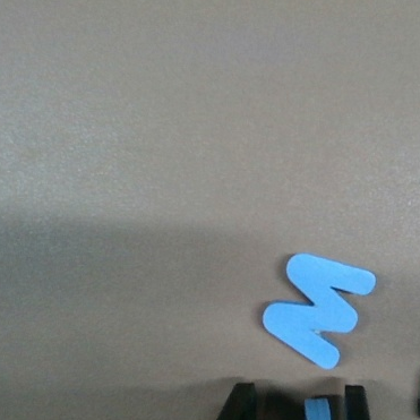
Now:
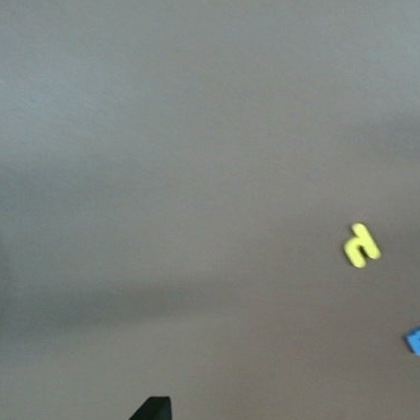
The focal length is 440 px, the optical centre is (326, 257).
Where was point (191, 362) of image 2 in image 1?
out of view
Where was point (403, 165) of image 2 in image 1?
[37, 237]
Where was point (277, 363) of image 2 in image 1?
out of view
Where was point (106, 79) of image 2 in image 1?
out of view
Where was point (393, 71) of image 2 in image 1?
[41, 25]
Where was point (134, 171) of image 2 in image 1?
out of view
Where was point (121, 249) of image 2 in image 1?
out of view
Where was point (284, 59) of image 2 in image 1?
out of view
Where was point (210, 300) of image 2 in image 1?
out of view
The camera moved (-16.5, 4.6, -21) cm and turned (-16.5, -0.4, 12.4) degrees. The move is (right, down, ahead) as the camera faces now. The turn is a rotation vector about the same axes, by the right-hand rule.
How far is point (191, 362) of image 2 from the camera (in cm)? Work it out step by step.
Same point in image 1: out of view, so can't triangulate
Estimated depth ≈ 38.4 cm
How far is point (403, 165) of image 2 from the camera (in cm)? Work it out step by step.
Same point in image 1: (37, 237)
Lens distortion: small
With the camera's turn undone = (37, 237) rotated by (16.5, 0.4, -12.4) degrees = (20, 172)
Parallax in x = 20 - 403 = -383 px
Pixels from centre = 20 - 326 = -306 px
Depth = (focal length × move right - pixels from centre × move ahead) / parallax = (440 × (-16.5) - (-306) × (-21)) / (-383) = (-7260 - 6426) / (-383) = -13686 / (-383) = 35.7 cm
